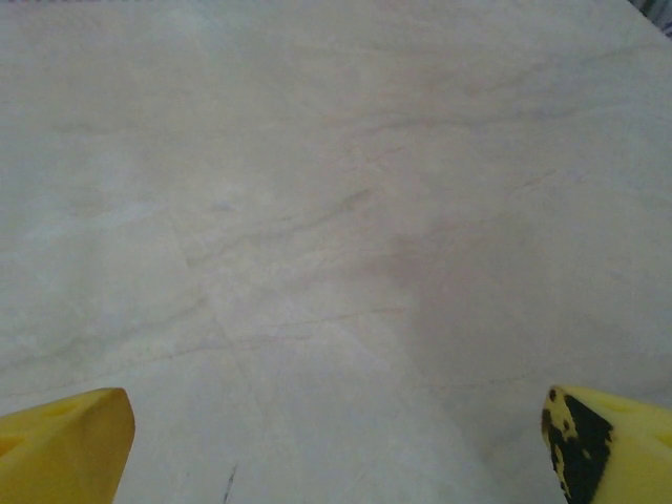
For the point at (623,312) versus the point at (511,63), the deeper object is the point at (511,63).
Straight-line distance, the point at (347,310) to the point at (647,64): two hundred ninety-one millimetres.
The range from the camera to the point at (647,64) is two hundred eighty-seven millimetres.
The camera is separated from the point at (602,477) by seventy-five millimetres.
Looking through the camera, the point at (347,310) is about one hundred sixty-eight millimetres away.
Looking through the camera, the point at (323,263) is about one hundred eighty-three millimetres away.
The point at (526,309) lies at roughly one hundred sixty-eight millimetres from the camera.
